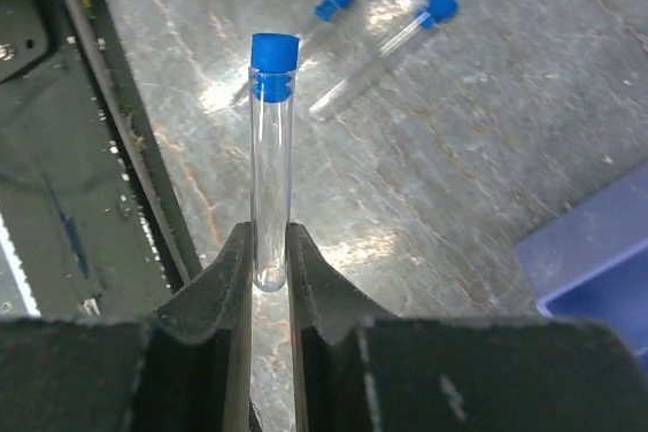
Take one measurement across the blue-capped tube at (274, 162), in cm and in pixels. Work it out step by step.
True size ≈ 1.2 cm
Edge pixels: (251, 161), (289, 163)
Size in the image = sqrt((289 - 251)^2 + (163 - 161)^2) = 38 px
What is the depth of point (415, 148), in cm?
22.4
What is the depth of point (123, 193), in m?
0.287
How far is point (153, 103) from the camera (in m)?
0.272
